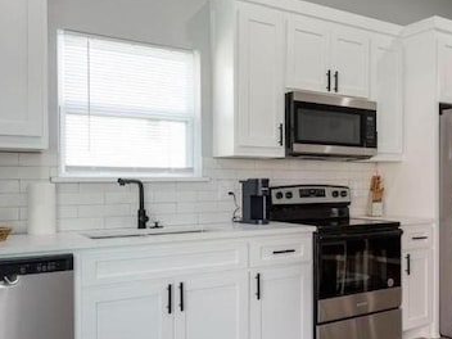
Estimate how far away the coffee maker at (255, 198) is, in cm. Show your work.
Edges: (255, 178), (255, 224)
Actual size ≈ 31.6 cm
Apparent size = 224 − 178 = 46 px
Focal length ≈ 460 px
Distance = focal length × actual size / apparent size = 460 × 31.6 / 46 = 316.0 cm
